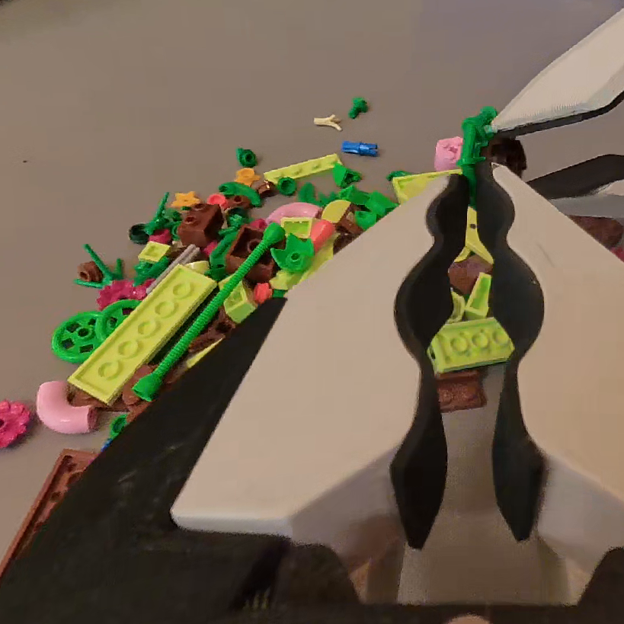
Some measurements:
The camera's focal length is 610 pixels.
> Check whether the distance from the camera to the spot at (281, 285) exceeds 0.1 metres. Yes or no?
yes
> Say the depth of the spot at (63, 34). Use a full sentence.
The distance between the lens and the spot at (63, 34) is 0.333 metres.
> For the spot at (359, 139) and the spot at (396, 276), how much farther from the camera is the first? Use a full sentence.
Along the depth axis, the spot at (359, 139) lies beyond the spot at (396, 276) by 0.182 metres.
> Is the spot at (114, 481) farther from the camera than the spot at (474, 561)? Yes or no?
no
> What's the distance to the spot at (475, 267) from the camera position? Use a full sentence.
In camera coordinates, the spot at (475, 267) has a depth of 0.222 metres.
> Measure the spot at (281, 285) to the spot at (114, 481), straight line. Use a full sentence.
In the real scene, the spot at (281, 285) and the spot at (114, 481) are separated by 0.147 metres, point to point.
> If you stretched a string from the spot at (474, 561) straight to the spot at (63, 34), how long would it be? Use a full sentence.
Measured point to point, the spot at (474, 561) and the spot at (63, 34) are 0.308 metres apart.
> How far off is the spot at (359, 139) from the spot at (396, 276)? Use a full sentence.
The estimated distance from the spot at (359, 139) to the spot at (396, 276) is 0.197 metres.
